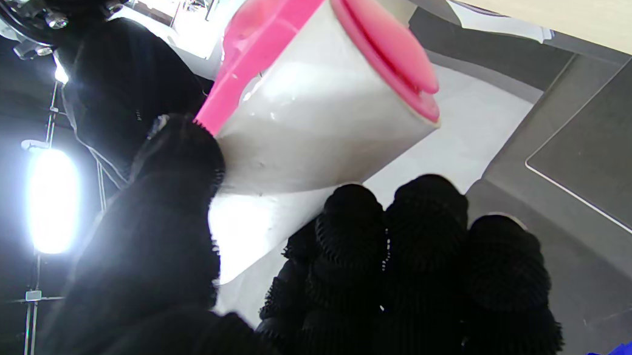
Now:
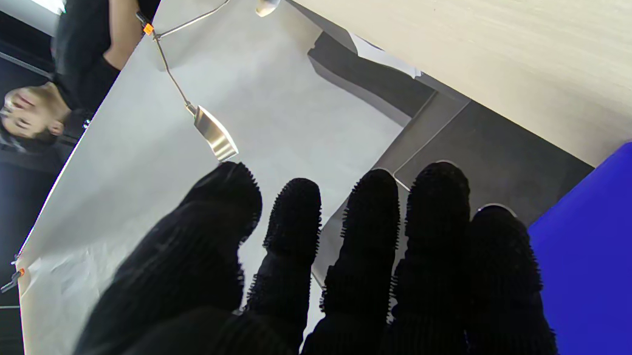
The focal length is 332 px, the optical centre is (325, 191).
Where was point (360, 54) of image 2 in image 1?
[465, 25]
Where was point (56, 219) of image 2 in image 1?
hidden
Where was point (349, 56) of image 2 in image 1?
[450, 29]
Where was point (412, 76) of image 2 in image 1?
[540, 40]
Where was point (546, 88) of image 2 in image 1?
out of view
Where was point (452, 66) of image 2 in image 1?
[622, 19]
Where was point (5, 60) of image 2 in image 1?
hidden
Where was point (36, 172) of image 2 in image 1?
hidden
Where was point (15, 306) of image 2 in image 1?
hidden
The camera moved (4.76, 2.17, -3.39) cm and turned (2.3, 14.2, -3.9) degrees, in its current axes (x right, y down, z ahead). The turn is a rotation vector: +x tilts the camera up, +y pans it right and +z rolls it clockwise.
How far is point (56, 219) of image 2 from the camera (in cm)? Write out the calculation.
Same point in image 1: hidden, so can't triangulate
Estimated depth: about 105.7 cm
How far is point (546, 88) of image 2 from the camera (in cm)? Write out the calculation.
Same point in image 1: out of view, so can't triangulate
Estimated depth: about 28.6 cm
